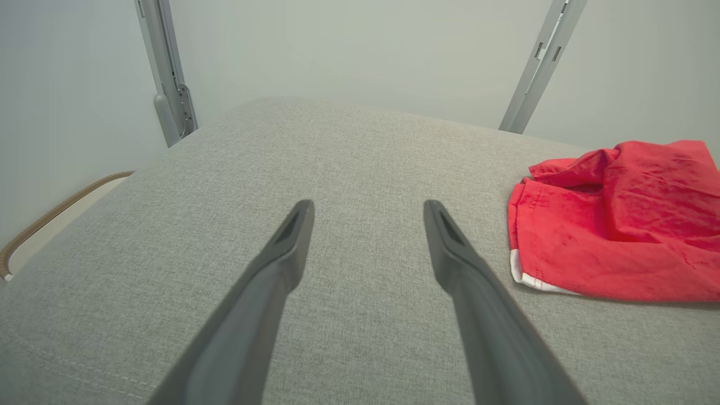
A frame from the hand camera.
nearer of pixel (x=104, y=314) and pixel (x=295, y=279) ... Pixel (x=295, y=279).
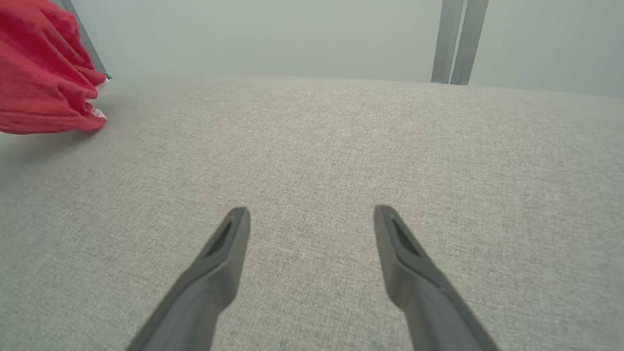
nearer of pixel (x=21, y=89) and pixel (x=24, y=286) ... Pixel (x=24, y=286).
